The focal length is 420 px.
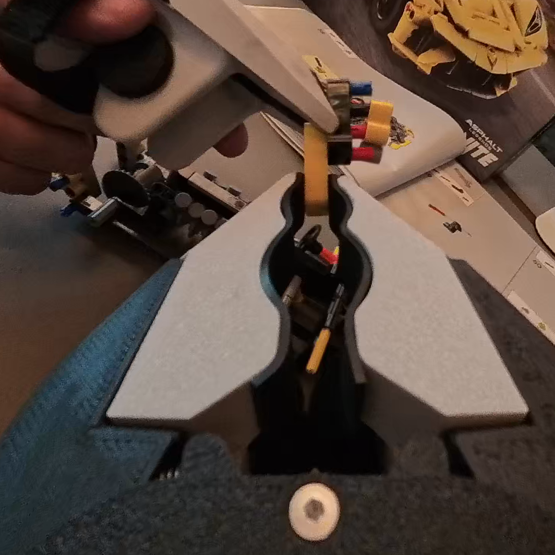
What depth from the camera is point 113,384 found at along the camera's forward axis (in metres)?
0.075

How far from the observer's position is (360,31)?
451mm

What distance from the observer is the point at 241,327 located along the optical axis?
3.23 inches

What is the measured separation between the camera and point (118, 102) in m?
0.137

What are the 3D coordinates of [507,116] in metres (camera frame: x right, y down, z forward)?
(0.231, -0.162, 0.378)

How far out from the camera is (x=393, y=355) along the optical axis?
0.074 m

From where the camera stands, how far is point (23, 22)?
12.0cm

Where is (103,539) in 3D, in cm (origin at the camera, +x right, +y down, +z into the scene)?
(-1.9, 2.9, 5.4)

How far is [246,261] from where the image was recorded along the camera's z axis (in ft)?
0.316

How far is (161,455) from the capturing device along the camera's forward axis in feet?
0.214

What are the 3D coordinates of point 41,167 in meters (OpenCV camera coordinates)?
(-0.091, -0.045, 0.171)

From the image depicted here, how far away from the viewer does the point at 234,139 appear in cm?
17.2
